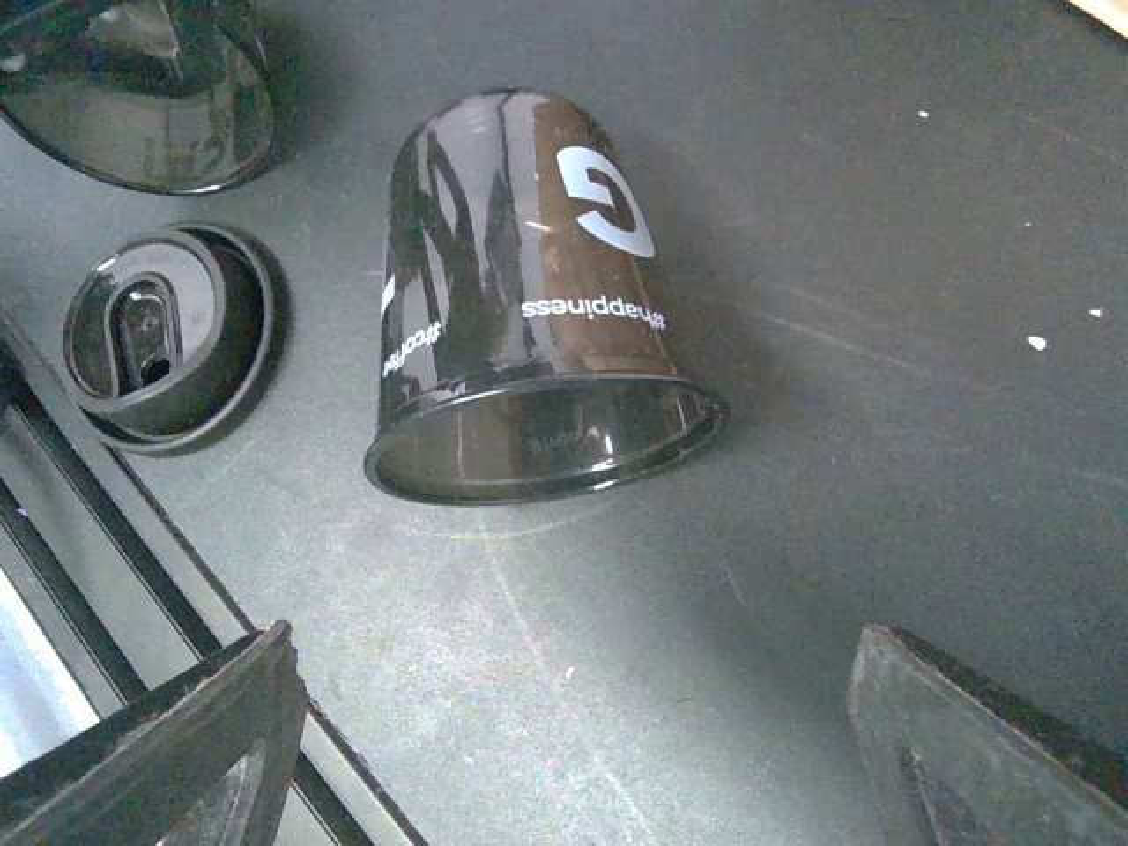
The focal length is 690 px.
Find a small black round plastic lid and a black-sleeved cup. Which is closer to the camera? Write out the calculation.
Small black round plastic lid: pixel (170, 321), depth ~ 23.6 cm
Black-sleeved cup: pixel (531, 383), depth ~ 13.2 cm
Comparison: 13.2 < 23.6
Closer: black-sleeved cup
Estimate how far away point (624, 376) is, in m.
0.136
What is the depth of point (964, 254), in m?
0.203
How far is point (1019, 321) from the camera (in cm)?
19.6
